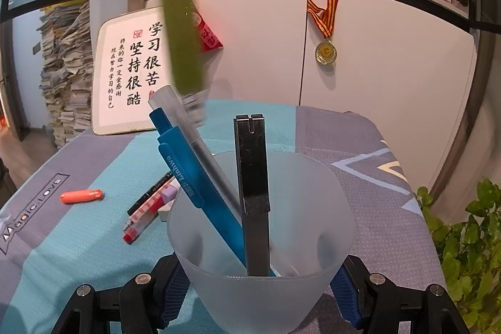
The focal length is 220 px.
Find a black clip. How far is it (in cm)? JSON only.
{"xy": [253, 183], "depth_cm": 8.1}
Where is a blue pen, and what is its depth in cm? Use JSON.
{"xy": [197, 190], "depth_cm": 8.1}
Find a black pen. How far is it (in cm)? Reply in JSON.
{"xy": [151, 192], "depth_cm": 21.5}
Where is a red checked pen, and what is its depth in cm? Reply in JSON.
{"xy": [143, 222], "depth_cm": 18.4}
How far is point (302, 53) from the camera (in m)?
0.52
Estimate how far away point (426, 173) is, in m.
0.61
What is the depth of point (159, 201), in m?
0.20
